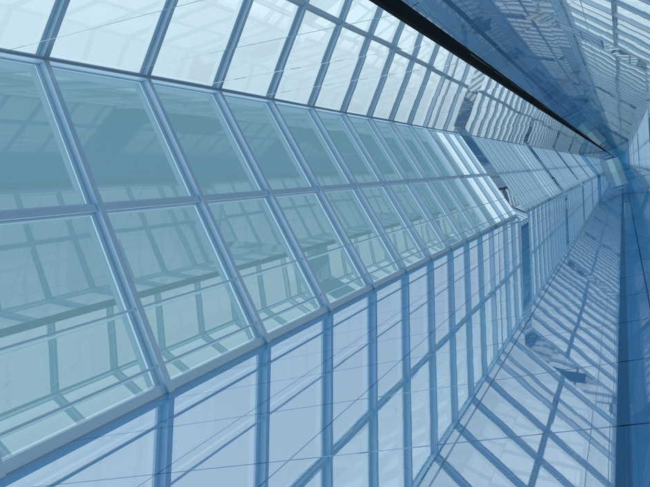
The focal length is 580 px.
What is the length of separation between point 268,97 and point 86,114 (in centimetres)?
4482

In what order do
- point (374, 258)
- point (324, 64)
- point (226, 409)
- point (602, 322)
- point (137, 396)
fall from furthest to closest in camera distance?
point (374, 258) > point (324, 64) > point (137, 396) > point (226, 409) > point (602, 322)

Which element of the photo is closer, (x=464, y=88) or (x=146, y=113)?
(x=464, y=88)

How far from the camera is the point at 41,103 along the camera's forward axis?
53.0 meters

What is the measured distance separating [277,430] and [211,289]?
4192 centimetres

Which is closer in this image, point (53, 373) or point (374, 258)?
point (374, 258)

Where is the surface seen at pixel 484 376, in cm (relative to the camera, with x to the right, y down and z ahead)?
(107, 85, 435)

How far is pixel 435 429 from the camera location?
364cm

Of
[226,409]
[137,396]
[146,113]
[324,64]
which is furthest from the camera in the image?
[146,113]

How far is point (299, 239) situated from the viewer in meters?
38.4

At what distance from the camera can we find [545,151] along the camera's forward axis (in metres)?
57.8

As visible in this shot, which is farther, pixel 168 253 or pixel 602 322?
pixel 168 253

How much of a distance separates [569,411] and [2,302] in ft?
195

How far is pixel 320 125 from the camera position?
14.8 meters

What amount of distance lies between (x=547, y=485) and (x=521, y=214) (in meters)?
22.5

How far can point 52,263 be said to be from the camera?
53.5m

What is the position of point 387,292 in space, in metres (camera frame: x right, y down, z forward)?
(1.12, 0.81, 11.07)

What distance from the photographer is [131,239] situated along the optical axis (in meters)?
50.1

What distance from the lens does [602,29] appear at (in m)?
12.2

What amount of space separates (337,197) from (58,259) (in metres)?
29.9

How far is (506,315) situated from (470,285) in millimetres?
2830

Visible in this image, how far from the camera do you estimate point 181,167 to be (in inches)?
369

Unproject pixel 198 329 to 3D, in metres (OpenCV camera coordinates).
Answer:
(-9.34, 6.00, 47.02)
